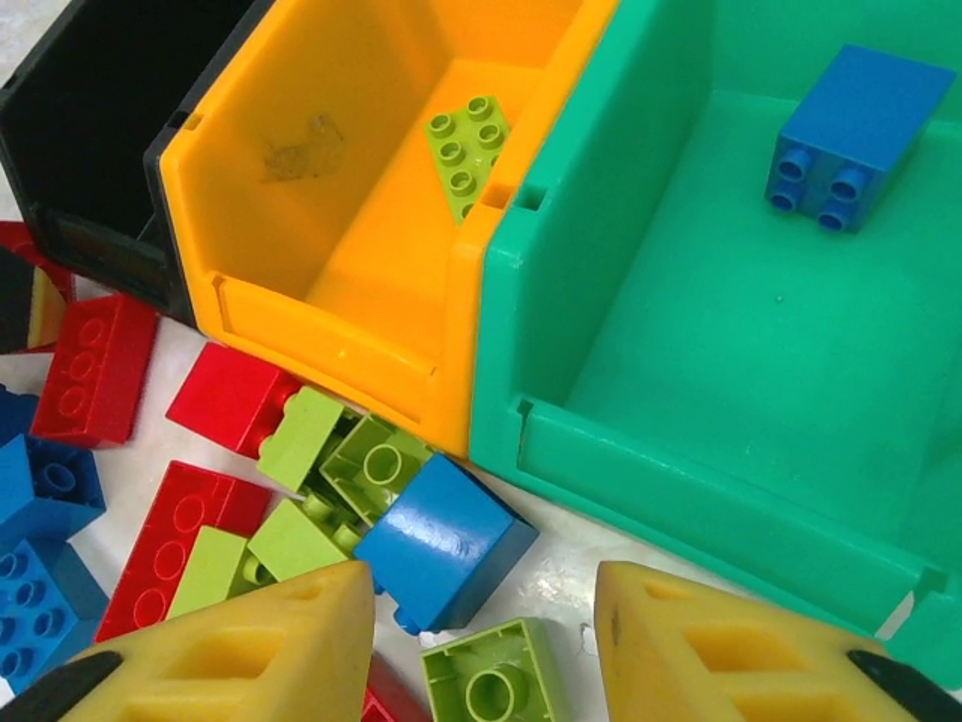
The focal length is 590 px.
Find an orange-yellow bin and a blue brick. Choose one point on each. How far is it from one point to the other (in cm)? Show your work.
Orange-yellow bin: pixel (347, 256), depth ≈ 25.0 cm
Blue brick: pixel (444, 543), depth ≈ 16.4 cm
Difference in the image plane ≈ 10.6 cm
Depth difference = 25.0 - 16.4 = 8.6 cm
Distance = √(difference in the image plane² + depth difference²) = √(10.6² + 8.6²) = 13.6 cm
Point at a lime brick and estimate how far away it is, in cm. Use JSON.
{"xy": [496, 685], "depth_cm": 16.4}
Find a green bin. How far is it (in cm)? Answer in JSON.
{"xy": [662, 346], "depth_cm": 19.3}
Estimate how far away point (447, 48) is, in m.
0.27
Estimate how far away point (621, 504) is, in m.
0.15
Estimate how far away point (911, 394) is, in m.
0.17
